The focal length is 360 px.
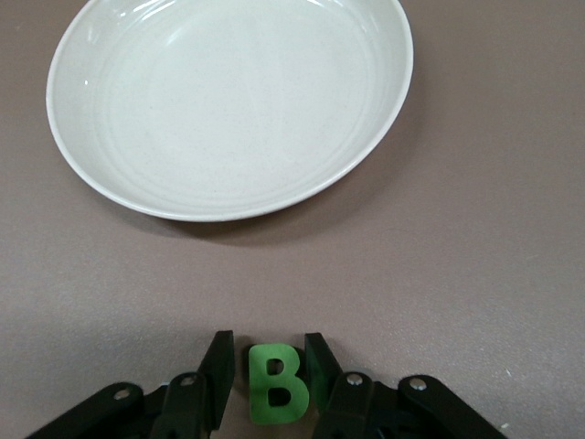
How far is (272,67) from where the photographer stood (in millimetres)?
219

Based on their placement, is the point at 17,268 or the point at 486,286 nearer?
the point at 486,286

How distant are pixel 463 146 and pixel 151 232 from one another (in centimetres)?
17.6

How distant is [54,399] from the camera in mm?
164

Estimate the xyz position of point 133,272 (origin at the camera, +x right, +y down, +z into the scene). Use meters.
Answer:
(-0.084, 0.027, 0.183)

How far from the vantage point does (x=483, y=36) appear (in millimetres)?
219

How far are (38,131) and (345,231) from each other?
0.205 m

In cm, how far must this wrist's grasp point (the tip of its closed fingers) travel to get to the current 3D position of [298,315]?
2.0

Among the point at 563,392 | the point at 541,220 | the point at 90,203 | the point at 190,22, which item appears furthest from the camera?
the point at 190,22

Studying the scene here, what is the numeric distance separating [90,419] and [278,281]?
95 mm

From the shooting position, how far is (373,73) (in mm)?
199

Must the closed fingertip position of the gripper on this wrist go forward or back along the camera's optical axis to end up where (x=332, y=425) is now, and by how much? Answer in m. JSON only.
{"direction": "back", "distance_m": 0.077}

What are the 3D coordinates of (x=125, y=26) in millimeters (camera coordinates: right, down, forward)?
(-111, -128, 231)

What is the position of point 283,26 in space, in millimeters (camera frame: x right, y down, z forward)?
(-7, -127, 229)

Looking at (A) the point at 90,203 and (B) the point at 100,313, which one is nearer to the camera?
(B) the point at 100,313

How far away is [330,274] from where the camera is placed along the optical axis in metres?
0.173

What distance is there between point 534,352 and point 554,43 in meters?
0.183

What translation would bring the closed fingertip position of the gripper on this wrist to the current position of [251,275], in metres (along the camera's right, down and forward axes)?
(-0.011, -0.032, 0.013)

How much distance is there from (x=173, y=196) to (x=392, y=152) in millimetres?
121

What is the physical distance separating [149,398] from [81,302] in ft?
0.301

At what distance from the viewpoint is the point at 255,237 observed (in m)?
0.184

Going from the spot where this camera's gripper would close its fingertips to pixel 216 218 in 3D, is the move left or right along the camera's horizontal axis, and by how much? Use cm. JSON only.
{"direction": "left", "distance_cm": 2.4}

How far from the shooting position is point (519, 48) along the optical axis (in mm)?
213

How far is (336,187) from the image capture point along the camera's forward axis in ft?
0.623

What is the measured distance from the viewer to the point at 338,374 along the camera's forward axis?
0.392 ft

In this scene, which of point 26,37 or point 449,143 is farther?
point 26,37

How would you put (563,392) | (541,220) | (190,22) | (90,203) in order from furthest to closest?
(190,22)
(90,203)
(541,220)
(563,392)
